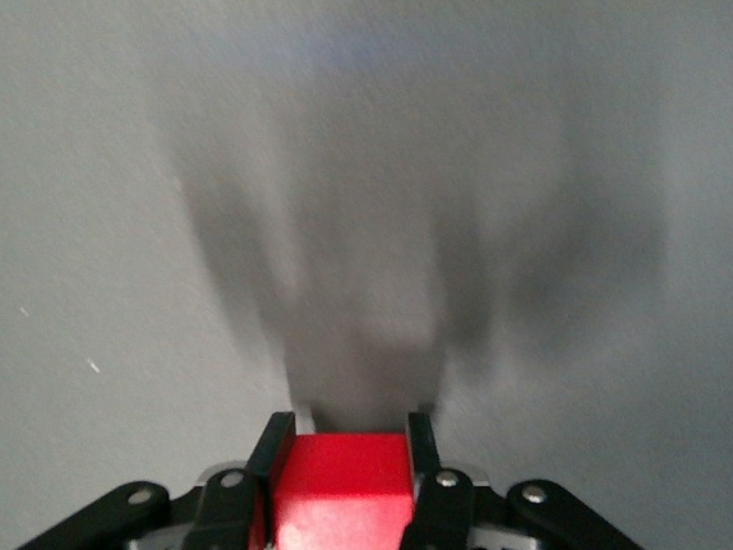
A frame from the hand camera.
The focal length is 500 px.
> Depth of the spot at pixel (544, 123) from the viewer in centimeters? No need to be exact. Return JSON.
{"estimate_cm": 13}
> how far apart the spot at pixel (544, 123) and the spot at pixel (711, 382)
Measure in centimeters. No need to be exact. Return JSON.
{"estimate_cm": 10}
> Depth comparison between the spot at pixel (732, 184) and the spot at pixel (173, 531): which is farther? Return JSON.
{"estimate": "spot at pixel (732, 184)"}
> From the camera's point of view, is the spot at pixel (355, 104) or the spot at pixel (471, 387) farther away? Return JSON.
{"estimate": "spot at pixel (471, 387)"}
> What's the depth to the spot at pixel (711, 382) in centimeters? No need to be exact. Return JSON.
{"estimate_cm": 15}
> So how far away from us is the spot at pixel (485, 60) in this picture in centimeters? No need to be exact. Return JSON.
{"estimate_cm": 13}
